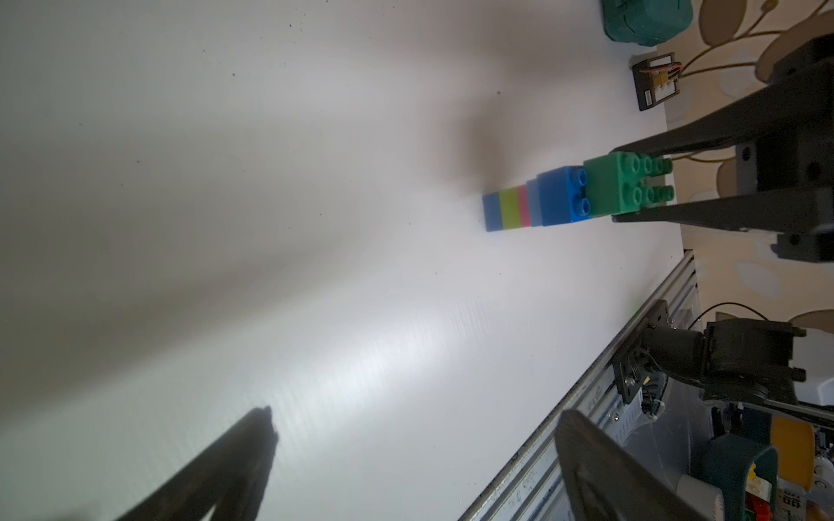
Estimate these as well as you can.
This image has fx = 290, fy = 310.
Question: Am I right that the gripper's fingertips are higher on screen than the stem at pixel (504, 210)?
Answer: no

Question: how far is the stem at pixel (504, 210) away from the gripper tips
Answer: around 18.9cm

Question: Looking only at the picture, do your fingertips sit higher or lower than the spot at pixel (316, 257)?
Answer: lower

